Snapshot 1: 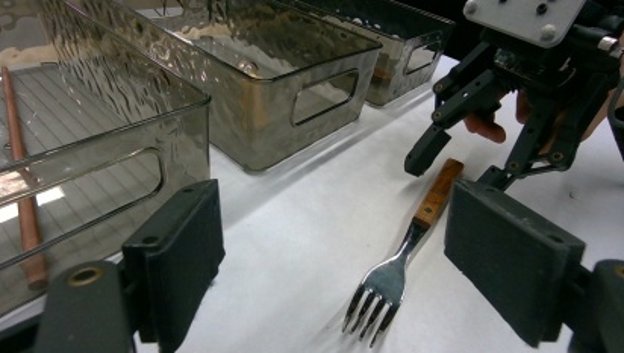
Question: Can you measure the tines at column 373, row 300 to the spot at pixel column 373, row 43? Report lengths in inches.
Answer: 9 in.

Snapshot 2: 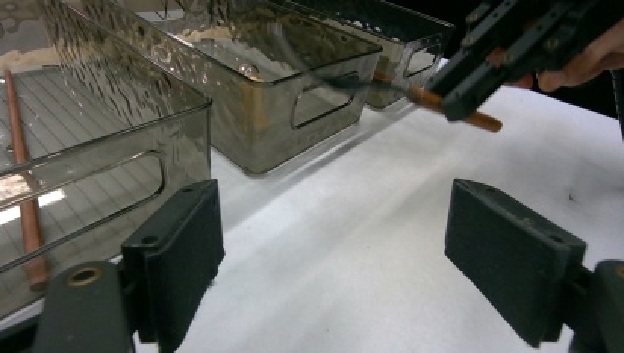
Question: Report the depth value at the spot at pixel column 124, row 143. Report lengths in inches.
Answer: 6 in.

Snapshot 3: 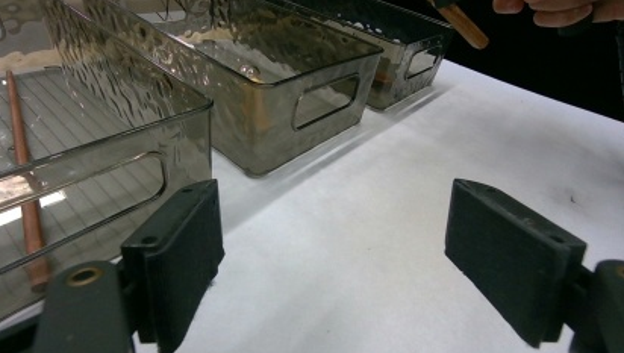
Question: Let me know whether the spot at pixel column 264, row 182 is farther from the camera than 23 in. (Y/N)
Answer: N.

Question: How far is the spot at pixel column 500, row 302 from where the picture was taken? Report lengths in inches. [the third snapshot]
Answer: 3 in.

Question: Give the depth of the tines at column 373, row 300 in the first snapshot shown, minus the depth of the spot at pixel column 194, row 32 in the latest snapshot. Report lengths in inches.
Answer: -10 in.

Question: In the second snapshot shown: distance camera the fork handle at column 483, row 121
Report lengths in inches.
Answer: 10 in.

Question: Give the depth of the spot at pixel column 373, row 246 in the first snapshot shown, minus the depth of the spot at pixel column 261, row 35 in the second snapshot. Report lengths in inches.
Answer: -7 in.

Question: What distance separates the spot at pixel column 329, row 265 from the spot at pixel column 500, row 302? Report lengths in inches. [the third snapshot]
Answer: 5 in.

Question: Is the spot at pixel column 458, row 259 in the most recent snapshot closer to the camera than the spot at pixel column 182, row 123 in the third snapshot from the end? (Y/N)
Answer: Y.

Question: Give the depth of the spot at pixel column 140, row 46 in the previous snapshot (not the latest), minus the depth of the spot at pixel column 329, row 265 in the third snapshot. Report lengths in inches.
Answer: 3 in.

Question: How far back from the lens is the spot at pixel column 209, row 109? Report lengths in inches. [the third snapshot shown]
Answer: 7 in.

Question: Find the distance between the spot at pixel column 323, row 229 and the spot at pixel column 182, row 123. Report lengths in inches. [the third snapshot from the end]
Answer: 4 in.

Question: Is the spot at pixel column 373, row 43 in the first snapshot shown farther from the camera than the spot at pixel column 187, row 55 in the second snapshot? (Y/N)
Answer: Y.

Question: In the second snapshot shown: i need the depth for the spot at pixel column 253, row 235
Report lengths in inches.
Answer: 8 in.

